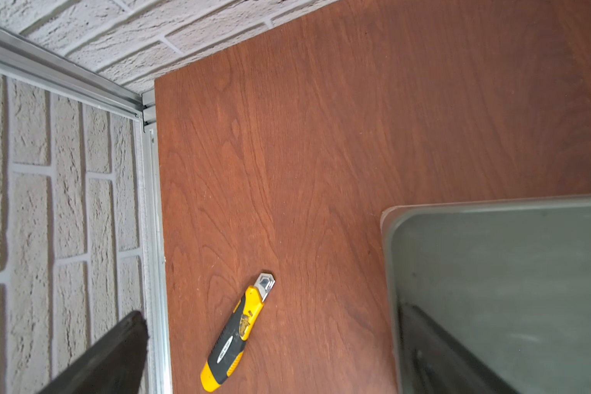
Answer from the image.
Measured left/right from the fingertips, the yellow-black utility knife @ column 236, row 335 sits 48 millimetres left.
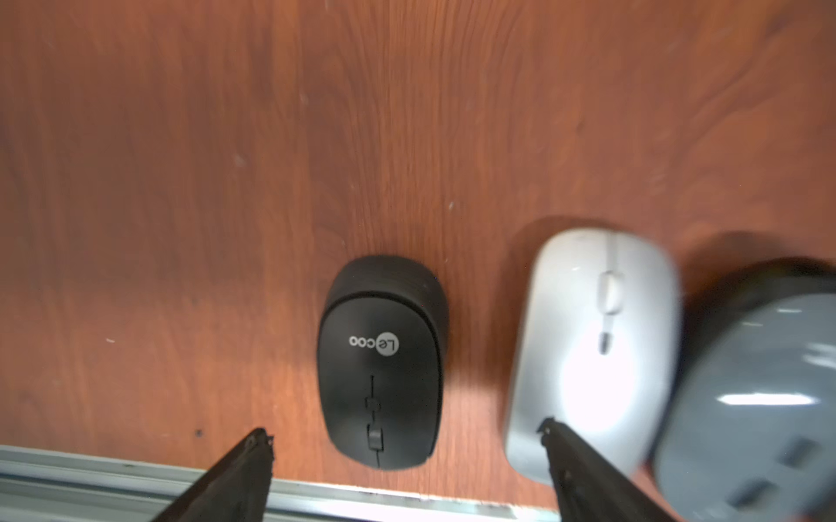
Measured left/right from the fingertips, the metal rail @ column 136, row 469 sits 183 millimetres left.
